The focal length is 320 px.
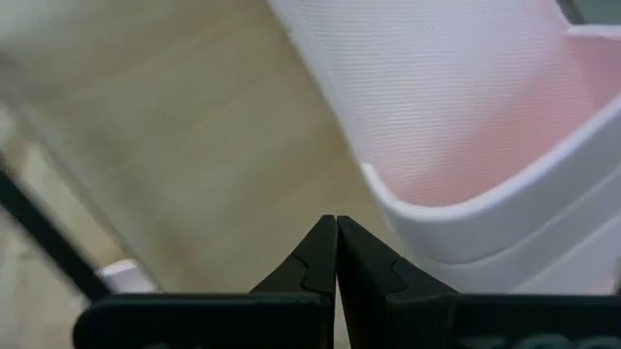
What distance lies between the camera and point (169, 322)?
3.4cm

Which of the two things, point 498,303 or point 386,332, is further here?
point 386,332

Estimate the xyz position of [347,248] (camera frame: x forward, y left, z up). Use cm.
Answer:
(8.3, -0.9, -1.9)

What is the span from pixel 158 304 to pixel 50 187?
12.32 inches

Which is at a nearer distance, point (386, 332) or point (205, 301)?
point (205, 301)

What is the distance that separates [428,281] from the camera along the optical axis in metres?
0.063

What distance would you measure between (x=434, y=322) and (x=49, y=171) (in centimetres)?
32.8

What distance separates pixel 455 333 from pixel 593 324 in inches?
0.60

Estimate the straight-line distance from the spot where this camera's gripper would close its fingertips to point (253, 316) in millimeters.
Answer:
77

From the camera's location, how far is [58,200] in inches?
10.63

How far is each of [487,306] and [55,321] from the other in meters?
0.393

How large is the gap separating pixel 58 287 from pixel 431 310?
14.29 inches

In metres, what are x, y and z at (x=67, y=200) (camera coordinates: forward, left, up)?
(0.271, 0.214, -0.020)

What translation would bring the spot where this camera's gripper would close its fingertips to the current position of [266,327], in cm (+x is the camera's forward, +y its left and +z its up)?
(-7.5, 1.5, 0.2)

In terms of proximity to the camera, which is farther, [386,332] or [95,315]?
[386,332]

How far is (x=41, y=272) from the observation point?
0.284m

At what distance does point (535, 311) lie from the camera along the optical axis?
0.035 metres

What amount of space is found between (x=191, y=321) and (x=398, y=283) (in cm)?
4.1

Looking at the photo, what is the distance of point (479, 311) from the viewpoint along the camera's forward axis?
0.035 metres

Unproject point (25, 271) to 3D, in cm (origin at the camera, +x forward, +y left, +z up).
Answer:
(28.2, 26.0, -8.6)

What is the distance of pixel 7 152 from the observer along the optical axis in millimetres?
256

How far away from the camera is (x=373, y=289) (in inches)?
2.54

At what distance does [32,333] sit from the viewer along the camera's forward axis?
297mm
